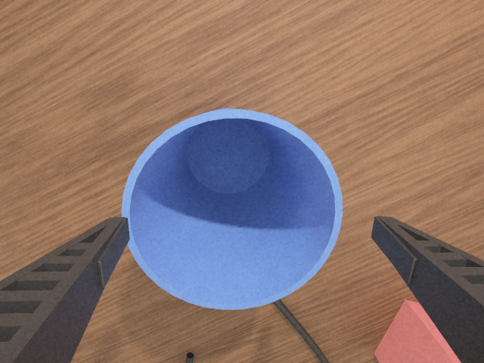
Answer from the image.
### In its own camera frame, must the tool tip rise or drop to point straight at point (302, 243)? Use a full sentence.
In the wrist camera image, pointing straight at point (302, 243) requires the gripper to move down.

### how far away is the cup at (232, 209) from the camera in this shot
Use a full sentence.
The cup at (232, 209) lies at roughly 21.2 centimetres from the camera.

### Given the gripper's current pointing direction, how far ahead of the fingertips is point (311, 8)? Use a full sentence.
Measured along the approach axis, the fingertips are short of point (311, 8) by 11.6 centimetres.

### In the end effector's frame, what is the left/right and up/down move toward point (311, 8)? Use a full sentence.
Aiming the tool tip at point (311, 8) without moving forward requires 4.3 centimetres right and 8.2 centimetres up.

